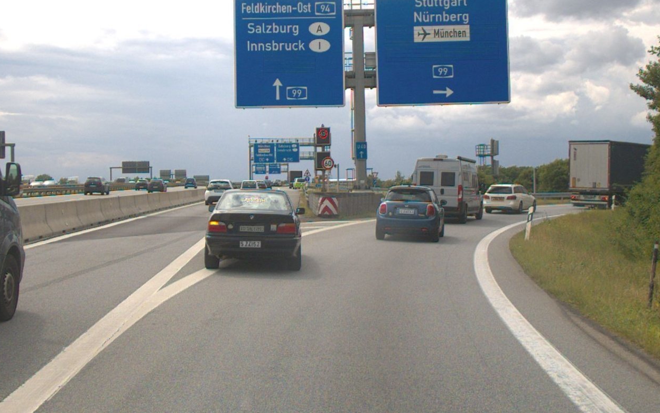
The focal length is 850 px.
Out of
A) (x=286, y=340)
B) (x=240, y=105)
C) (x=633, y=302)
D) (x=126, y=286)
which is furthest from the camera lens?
(x=240, y=105)

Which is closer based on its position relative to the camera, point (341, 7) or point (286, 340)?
point (286, 340)

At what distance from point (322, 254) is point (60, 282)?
6.83 meters

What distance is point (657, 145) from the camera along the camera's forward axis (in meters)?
24.6

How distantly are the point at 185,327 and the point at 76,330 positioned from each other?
3.70 feet

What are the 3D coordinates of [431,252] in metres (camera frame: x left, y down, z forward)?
(-2.29, 0.99, 19.53)

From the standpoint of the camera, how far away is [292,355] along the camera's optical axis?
7.58 metres

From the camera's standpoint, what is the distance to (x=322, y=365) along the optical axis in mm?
7162

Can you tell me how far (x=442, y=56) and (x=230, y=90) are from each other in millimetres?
11234

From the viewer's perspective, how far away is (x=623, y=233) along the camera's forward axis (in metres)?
21.7

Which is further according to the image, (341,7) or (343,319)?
(341,7)

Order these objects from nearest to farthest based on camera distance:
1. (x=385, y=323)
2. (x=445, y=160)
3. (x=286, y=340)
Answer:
(x=286, y=340), (x=385, y=323), (x=445, y=160)

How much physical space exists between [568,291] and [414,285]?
230 centimetres

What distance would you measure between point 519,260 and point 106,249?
8.73 metres

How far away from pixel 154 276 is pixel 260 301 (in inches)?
124

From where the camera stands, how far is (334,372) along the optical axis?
6.95m

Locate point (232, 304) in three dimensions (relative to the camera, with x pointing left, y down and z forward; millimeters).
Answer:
(1200, 1156, 10538)

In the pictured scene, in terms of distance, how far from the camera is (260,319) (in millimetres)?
9467

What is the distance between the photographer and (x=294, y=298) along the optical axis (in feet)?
37.0

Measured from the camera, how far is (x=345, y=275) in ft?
46.7

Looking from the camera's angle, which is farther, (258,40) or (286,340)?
(258,40)

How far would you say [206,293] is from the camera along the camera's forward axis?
11487 millimetres

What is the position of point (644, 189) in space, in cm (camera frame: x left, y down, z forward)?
(-872, -48, 2439)
